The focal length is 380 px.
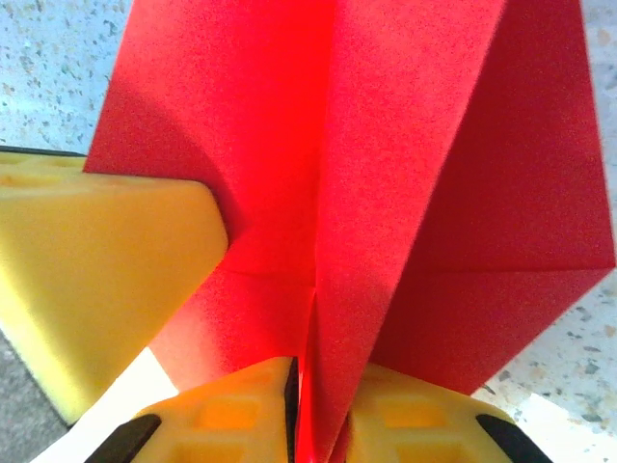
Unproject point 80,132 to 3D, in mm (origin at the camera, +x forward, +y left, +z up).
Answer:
(132, 81, 36)

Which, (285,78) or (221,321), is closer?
(285,78)

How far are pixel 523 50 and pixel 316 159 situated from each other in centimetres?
4.1

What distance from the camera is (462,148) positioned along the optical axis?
70 millimetres

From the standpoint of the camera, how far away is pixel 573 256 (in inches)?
2.89

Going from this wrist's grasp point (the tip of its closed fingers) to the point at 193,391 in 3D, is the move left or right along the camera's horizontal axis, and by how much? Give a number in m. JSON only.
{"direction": "left", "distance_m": 0.023}

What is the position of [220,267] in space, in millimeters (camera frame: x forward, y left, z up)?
(82, 19, -7)

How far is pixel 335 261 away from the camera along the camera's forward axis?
2.40 inches

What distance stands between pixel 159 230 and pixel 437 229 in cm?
5.2

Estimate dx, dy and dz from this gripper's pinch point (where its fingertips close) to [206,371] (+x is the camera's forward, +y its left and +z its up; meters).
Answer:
(0.002, 0.027, 0.000)

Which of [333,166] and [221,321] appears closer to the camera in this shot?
[333,166]

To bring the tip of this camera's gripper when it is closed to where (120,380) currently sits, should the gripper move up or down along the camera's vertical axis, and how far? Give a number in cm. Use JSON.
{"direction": "down", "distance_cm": 2.6}

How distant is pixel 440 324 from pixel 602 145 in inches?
1.82

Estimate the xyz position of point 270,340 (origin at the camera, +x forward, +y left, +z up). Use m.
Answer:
(0.087, 0.009, -0.024)

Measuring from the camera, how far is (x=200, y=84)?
2.56 inches

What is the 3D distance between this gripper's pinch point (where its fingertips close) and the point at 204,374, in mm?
28

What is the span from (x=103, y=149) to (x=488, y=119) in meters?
0.070

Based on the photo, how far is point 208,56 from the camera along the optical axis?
63mm

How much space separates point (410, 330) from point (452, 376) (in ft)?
0.052

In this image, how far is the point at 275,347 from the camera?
8.8cm

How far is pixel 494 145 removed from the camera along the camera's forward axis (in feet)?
0.229

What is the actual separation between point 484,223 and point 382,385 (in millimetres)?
38

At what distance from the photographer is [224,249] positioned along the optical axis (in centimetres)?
7.7

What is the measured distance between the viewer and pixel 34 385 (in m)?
0.050
